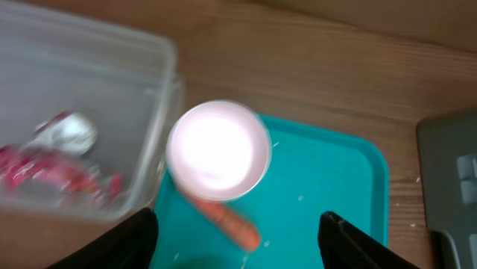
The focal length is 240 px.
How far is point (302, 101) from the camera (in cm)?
37.1
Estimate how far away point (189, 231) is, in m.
0.30
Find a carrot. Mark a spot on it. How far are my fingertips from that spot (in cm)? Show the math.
Where the fingertips would meet: at (236, 221), depth ≈ 9.5 cm
Carrot: at (234, 225), depth ≈ 28.6 cm
Forward = object depth - fingertip depth = 28.6 - 9.5 = 19.1 cm
Right of the fingertips ≈ -0.5 cm
Down from the fingertips ≈ 7.3 cm
Total distance = √(forward² + right² + down²) = √(19.1² + (-0.5)² + 7.3²) = 20.5 cm
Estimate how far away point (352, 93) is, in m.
0.39
